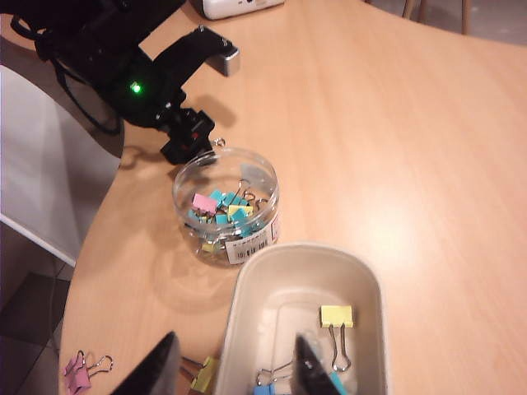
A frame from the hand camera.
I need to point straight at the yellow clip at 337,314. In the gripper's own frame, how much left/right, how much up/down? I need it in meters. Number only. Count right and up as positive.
[0.062, -0.162]
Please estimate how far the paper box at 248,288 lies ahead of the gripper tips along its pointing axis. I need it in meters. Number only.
0.151
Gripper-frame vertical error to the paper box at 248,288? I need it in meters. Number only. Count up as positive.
-0.134
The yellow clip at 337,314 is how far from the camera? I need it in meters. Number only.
0.308
